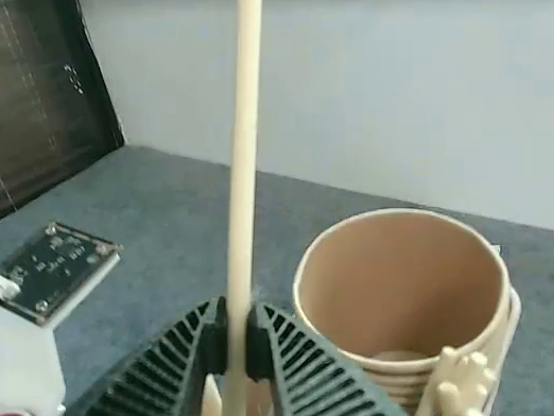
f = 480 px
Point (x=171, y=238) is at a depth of 525 mm.
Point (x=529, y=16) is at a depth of 370 mm.
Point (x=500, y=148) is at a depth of 435 mm.
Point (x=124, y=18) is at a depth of 613 mm.
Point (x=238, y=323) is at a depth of 122 mm.
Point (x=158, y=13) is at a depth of 577 mm.
